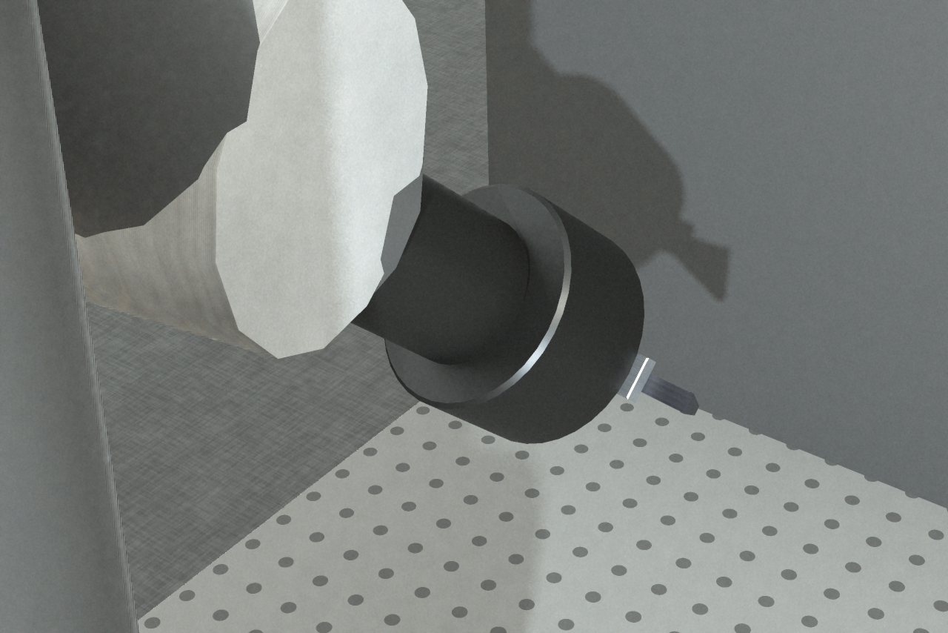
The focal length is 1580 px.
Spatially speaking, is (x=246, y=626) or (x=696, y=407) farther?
(x=246, y=626)

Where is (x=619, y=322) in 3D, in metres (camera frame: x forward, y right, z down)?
(0.558, 0.051, 0.002)

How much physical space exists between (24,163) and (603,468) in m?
0.59

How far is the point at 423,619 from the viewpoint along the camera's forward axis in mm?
707

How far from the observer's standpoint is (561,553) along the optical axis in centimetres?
74.1

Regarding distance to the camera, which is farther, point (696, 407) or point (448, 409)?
point (696, 407)

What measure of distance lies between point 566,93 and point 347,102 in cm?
36.7

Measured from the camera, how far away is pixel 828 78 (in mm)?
692

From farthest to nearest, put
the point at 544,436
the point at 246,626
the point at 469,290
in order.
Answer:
the point at 246,626
the point at 544,436
the point at 469,290

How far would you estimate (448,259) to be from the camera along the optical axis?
512 millimetres

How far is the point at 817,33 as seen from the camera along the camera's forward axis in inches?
26.98

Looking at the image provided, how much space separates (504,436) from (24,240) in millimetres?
366

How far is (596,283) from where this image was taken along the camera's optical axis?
54.9cm

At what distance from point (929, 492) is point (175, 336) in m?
1.55

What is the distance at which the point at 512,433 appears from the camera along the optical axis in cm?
57.4

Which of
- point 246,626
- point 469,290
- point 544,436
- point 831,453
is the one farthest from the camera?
point 831,453

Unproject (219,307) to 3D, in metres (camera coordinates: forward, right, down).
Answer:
(0.408, -0.066, -0.002)

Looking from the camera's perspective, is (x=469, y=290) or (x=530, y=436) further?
(x=530, y=436)

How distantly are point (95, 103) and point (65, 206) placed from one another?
0.249 ft

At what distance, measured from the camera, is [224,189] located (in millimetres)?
390

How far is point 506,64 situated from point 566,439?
0.19 metres

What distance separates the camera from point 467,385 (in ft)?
1.80

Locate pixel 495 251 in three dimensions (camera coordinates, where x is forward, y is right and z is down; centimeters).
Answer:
(53.1, 0.7, -2.2)
